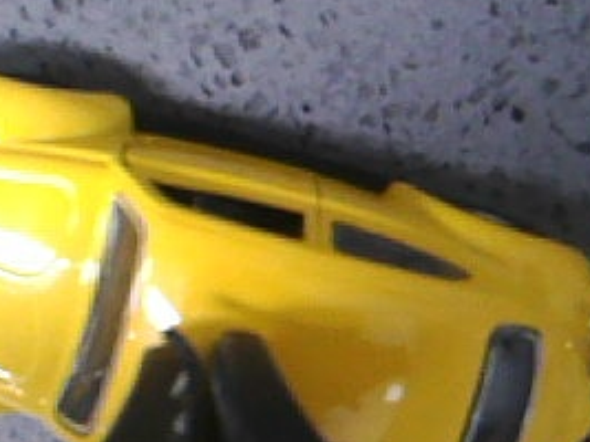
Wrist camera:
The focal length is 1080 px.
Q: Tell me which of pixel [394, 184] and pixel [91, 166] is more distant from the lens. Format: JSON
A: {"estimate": "pixel [394, 184]"}
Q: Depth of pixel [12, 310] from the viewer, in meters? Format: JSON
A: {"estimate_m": 0.134}
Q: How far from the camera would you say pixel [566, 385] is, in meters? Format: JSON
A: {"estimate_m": 0.145}
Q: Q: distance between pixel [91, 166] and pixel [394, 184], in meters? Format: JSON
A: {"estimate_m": 0.045}
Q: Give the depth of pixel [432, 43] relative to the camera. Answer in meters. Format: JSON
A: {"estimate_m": 0.162}
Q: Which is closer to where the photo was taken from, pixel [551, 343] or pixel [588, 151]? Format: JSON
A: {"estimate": "pixel [551, 343]"}
